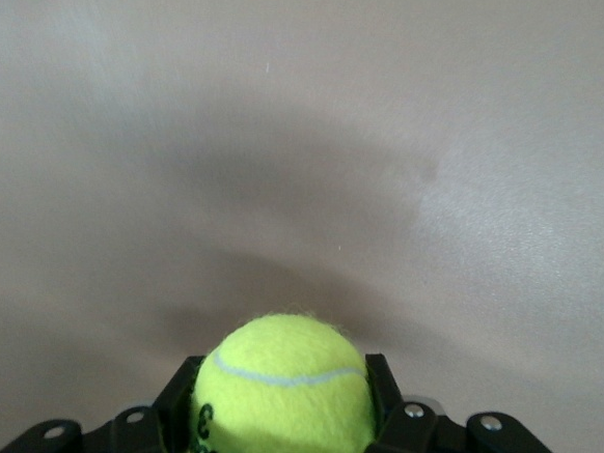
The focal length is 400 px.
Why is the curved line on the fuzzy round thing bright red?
It isn't red; it's pale grey-blue.
Let me know the depth of the yellow-green ball seen at (282, 395). I need it in centimetres.
Looking through the camera, the yellow-green ball seen at (282, 395) is about 10.9 cm away.
Give me the depth of the surface at (444, 57). I need it in centimetres.
The distance between the camera and the surface at (444, 57) comes out to 18.4 cm.
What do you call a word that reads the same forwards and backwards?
It's called a palindrome, like "level".
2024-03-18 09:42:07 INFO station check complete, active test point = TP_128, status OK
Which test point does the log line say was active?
TP_128
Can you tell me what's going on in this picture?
A black gripper is holding a yellow-green tennis ball in front of a plain, greyish, slightly shiny surface.
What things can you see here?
I can see a tennis ball, black gripper fingers with metal screws, and a smooth greyish surface.
